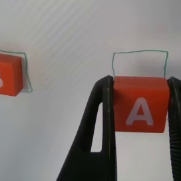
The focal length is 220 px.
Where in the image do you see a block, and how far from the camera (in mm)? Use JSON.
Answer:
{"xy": [140, 104], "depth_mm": 114}

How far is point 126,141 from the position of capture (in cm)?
20.6

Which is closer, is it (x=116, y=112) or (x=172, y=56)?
(x=116, y=112)

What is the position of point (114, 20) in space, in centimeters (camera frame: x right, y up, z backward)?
(1.8, 5.1, -15.4)

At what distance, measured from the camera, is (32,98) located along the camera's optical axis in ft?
0.651

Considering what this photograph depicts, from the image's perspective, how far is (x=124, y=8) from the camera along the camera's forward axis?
0.149 m

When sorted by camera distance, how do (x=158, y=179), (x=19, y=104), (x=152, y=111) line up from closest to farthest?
(x=152, y=111)
(x=19, y=104)
(x=158, y=179)

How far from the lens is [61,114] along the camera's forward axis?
0.662 feet

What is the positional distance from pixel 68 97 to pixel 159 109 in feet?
0.318

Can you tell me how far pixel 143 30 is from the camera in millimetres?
154

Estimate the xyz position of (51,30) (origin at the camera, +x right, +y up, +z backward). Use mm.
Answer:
(-28, 45, -166)

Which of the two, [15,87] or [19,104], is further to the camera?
[19,104]

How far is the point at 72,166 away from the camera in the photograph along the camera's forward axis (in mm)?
76

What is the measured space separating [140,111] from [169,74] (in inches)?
2.63

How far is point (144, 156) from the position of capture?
212 millimetres

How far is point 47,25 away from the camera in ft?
0.541

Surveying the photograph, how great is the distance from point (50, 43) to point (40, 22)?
0.051 ft

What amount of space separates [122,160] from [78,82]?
9.6 centimetres
